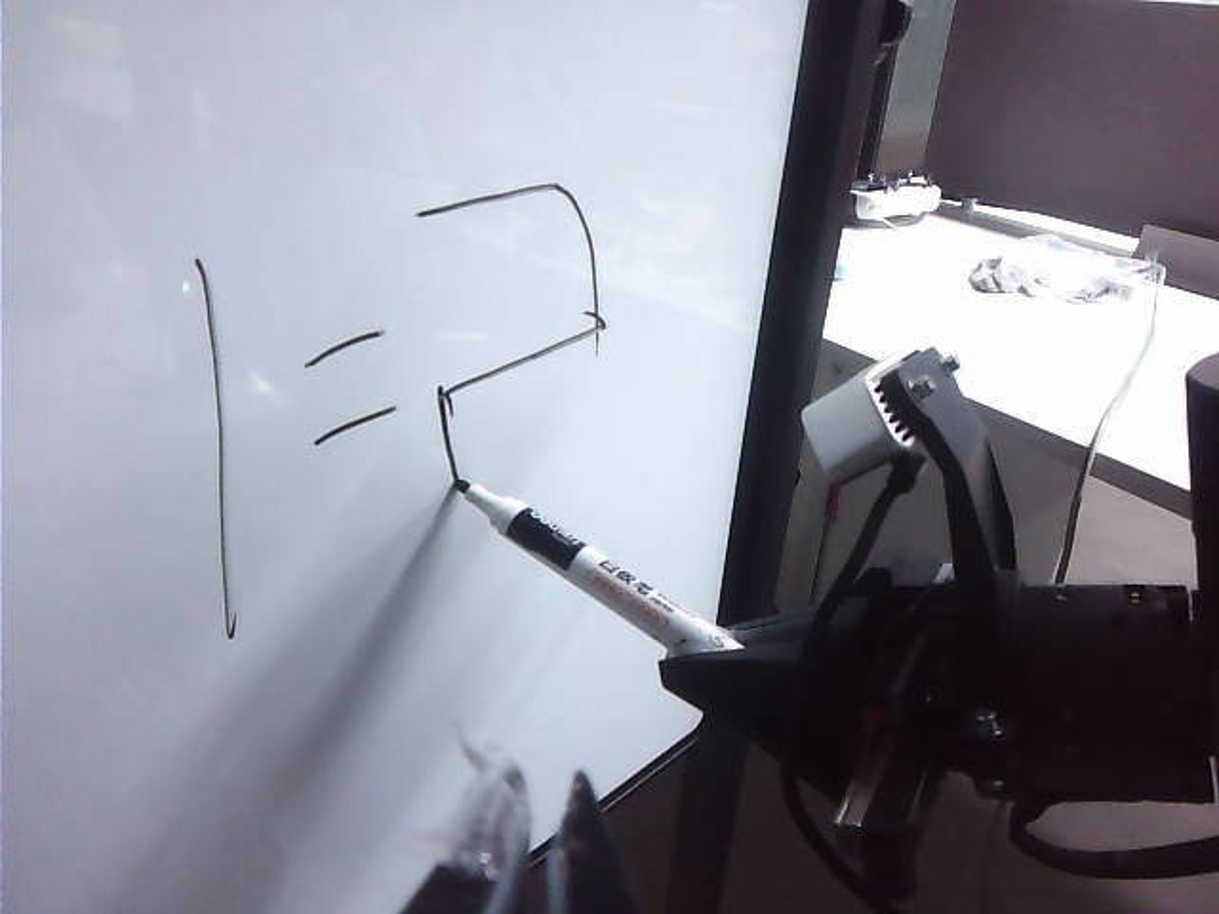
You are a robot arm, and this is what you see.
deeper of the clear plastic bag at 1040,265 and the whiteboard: the clear plastic bag
